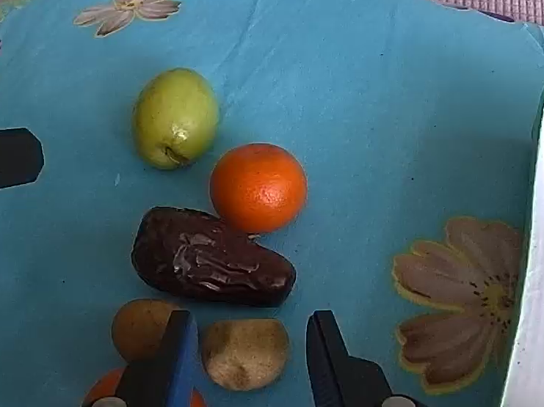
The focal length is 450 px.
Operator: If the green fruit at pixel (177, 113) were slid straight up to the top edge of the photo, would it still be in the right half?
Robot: No
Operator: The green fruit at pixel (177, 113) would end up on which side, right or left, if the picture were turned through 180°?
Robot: Right
